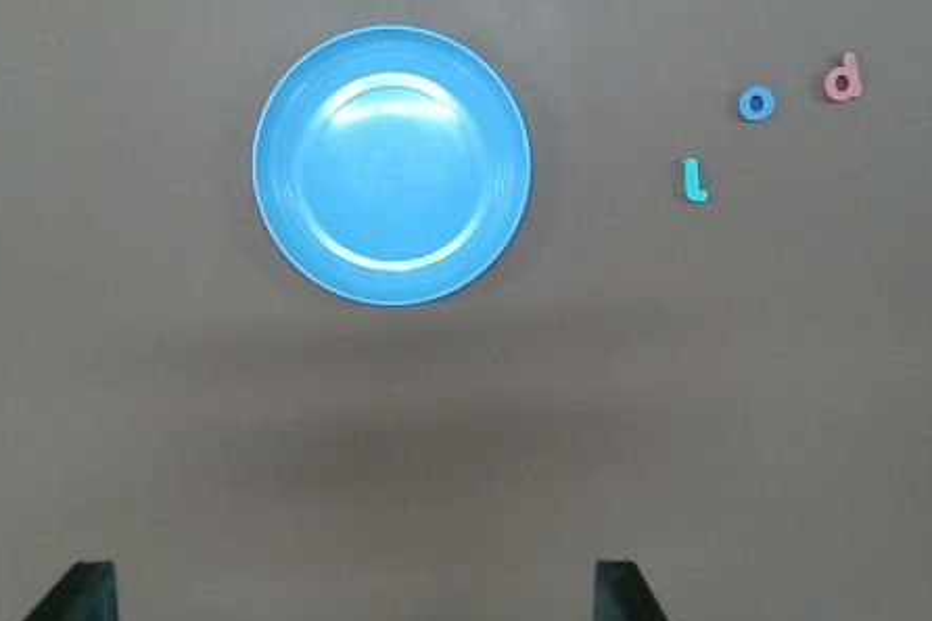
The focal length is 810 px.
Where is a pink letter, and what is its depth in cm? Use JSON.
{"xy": [847, 74], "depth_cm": 57.9}
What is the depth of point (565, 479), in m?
0.631
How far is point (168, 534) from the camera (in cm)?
64.3
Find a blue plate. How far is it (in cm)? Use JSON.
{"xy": [391, 139], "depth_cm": 59.1}
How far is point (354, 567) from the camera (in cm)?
64.4
